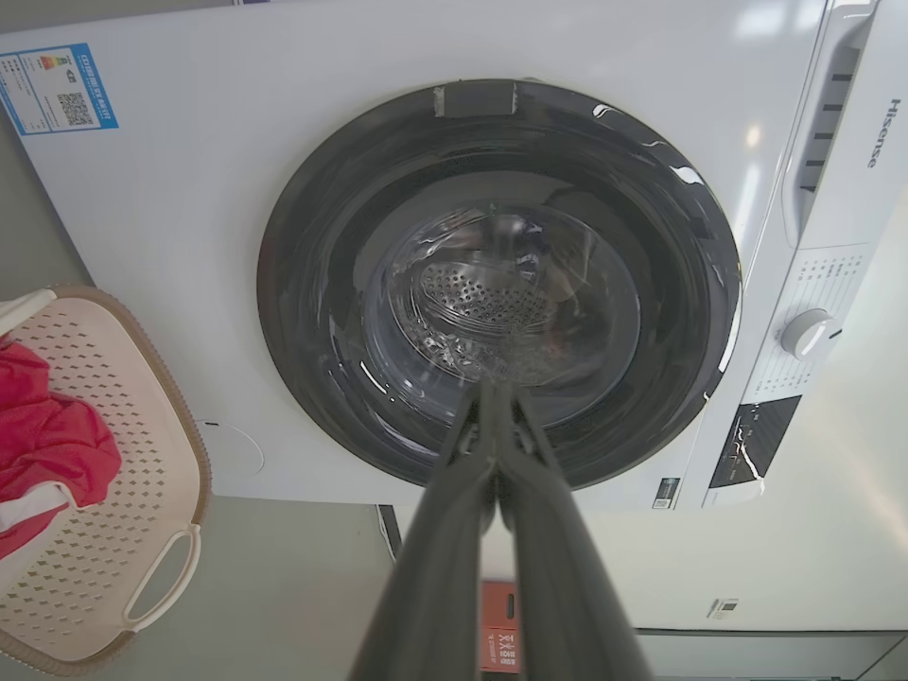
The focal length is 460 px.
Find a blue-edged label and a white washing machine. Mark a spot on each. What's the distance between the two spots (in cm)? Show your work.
Blue-edged label: at (45, 78), depth ≈ 38.4 cm
White washing machine: at (403, 200), depth ≈ 41.2 cm
Difference across the image ≈ 33.3 cm
Depth difference = 41.2 − 38.4 = 2.8 cm
Total distance = √(difference across the image² + depth difference²) = √(33.3² + 2.8²) = 33.4 cm
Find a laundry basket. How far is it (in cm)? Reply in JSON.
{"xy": [42, 606], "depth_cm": 39.7}
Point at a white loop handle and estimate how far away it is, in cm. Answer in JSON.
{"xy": [134, 625], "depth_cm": 40.6}
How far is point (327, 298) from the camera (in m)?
0.464
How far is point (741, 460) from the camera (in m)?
0.577
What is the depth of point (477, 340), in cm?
53.6
